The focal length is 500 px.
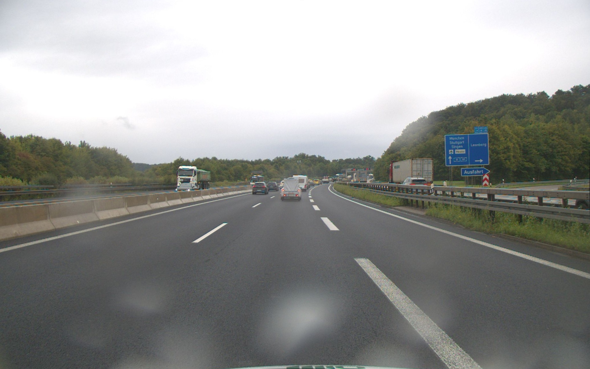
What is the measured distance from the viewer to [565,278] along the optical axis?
813 cm

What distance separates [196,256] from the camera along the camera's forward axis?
10.3m

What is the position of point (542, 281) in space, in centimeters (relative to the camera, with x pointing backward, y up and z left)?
(-798, -153, -391)

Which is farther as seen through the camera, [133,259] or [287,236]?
[287,236]

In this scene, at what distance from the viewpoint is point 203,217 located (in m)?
21.7

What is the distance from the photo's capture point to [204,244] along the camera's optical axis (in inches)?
481

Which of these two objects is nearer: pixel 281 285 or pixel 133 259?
pixel 281 285

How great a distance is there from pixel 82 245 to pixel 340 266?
671cm

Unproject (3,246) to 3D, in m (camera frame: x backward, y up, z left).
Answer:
(-11.56, -1.45, 6.90)

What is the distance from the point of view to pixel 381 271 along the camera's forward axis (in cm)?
859

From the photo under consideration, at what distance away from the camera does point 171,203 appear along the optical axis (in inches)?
1181

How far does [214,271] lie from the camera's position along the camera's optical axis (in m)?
8.64

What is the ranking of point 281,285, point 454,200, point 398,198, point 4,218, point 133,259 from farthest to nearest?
1. point 398,198
2. point 454,200
3. point 4,218
4. point 133,259
5. point 281,285

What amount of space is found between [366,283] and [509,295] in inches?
80.7

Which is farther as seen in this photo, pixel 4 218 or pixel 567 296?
pixel 4 218

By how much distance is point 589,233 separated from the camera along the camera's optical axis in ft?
37.0

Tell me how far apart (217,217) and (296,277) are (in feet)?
45.3

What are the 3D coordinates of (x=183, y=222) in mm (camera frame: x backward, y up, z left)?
(-18883, -1484, 4410)

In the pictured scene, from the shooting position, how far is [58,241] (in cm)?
1265

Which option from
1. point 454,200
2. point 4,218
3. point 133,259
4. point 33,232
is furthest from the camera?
point 454,200

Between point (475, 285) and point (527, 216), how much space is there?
8.52 meters

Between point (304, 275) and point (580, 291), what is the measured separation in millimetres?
4155

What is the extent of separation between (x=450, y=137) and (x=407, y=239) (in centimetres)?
5810
